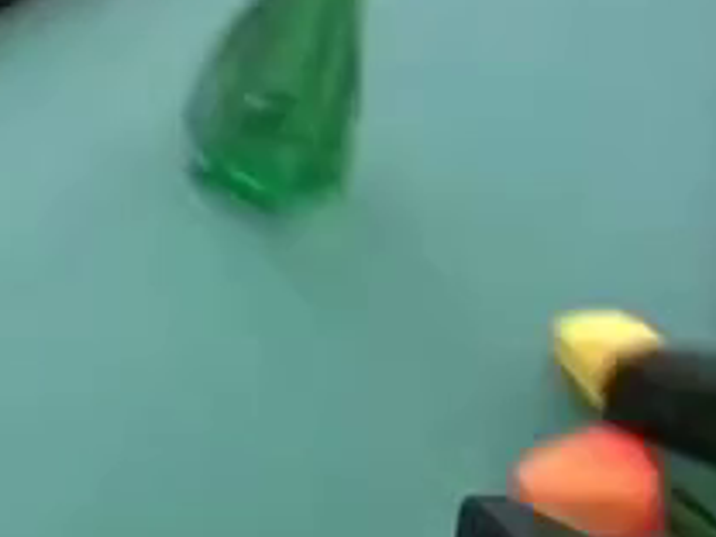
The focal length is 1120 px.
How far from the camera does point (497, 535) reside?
0.101 meters

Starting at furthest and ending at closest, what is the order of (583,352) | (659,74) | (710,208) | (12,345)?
(659,74) > (710,208) > (583,352) > (12,345)

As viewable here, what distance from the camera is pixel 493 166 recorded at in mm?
475

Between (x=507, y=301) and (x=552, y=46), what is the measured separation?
0.517 feet

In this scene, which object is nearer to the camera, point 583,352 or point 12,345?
point 12,345

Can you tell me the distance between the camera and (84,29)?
0.460 metres

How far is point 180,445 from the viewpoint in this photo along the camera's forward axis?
34.7 centimetres

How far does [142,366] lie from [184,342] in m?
0.018

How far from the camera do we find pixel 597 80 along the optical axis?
1.738ft

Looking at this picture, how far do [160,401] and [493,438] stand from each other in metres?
0.112

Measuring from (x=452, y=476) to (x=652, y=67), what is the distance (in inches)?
9.95

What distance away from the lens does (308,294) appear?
404mm

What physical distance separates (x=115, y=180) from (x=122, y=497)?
133 mm

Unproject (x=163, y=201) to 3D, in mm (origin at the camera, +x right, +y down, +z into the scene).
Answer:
(-72, -25, 412)

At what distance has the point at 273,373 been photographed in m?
0.377

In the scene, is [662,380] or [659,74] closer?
[662,380]

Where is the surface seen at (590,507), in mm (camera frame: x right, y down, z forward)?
(67, 72, 352)

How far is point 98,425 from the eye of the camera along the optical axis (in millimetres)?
343

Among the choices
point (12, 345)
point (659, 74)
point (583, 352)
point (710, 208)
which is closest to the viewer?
point (12, 345)

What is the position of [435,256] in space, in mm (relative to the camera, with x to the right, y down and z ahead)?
(26, -4, 433)

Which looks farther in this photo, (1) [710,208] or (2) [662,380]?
(1) [710,208]

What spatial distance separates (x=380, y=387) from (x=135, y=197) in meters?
0.113

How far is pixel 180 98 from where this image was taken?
1.478 ft
